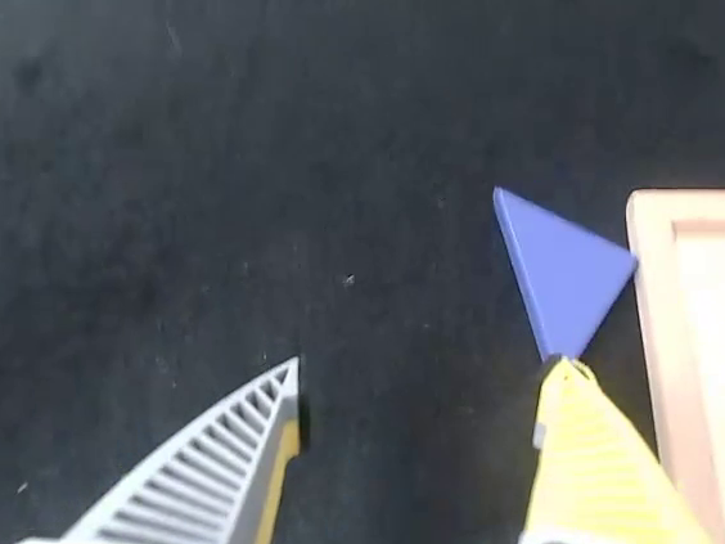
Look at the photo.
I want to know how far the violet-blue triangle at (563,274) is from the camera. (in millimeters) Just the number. 170
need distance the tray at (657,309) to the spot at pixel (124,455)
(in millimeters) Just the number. 158
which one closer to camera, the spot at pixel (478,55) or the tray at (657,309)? tray at (657,309)
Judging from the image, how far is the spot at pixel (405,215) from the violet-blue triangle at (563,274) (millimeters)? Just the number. 55
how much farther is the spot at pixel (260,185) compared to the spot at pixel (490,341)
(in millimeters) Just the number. 37
